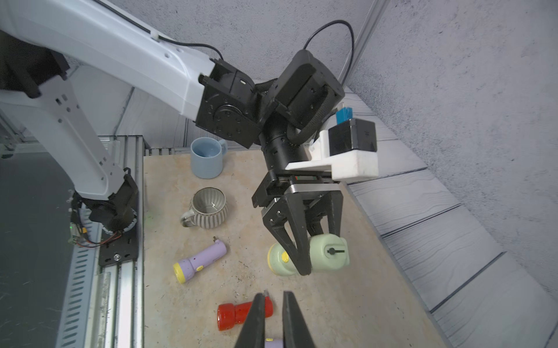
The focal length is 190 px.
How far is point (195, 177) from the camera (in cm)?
61.5
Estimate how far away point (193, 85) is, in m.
0.215
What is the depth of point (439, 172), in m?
0.548
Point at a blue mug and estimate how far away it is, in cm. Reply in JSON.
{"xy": [208, 149], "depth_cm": 62.0}
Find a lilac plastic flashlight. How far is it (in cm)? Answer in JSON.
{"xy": [190, 265], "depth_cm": 43.9}
